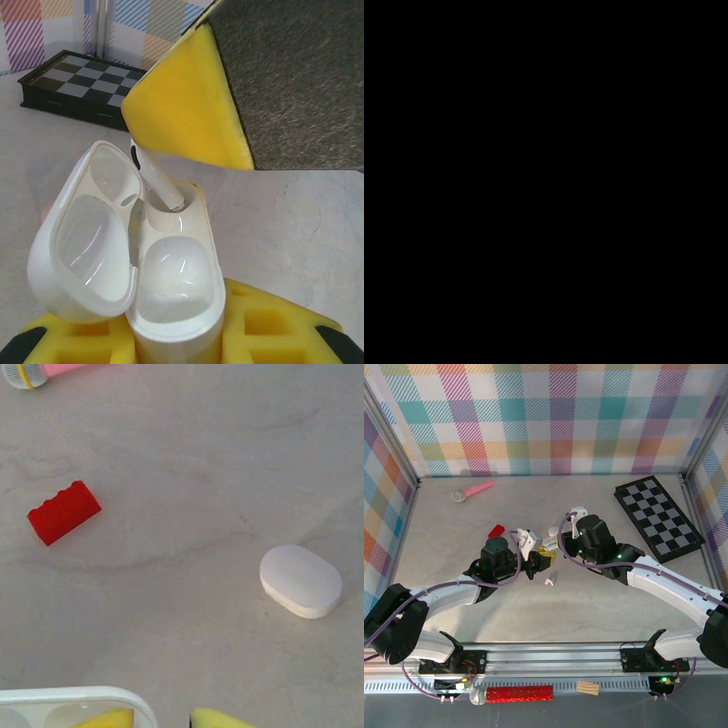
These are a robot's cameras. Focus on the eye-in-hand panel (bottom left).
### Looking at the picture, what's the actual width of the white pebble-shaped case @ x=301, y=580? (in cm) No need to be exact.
I'd say 6 cm.

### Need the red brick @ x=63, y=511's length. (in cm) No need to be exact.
Roughly 6 cm.

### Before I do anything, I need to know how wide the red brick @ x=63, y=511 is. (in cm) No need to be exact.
Best guess: 3 cm.

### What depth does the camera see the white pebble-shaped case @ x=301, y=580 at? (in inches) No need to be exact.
12 in.

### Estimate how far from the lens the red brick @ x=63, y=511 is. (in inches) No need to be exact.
Approximately 16 in.

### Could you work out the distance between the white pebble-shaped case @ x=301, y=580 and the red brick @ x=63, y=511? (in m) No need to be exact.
Around 0.22 m, point to point.

